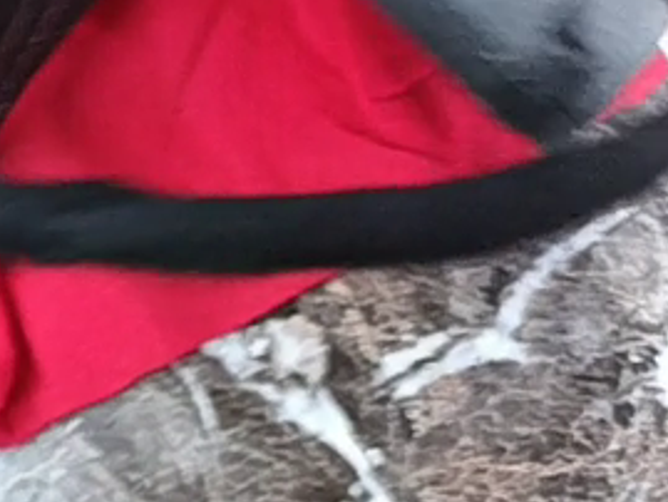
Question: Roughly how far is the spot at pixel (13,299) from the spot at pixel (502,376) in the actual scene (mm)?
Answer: 99 mm

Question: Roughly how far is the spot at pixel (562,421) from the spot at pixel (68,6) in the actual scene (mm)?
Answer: 125 mm

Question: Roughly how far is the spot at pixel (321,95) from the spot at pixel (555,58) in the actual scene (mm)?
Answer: 90 mm

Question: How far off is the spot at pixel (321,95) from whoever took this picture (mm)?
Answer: 171 mm

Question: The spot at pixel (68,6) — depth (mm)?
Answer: 132 mm

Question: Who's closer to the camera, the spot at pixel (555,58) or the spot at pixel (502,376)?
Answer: The spot at pixel (555,58)

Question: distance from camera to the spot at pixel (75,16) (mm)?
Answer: 137 mm

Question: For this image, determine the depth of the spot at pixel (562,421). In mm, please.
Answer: 173 mm

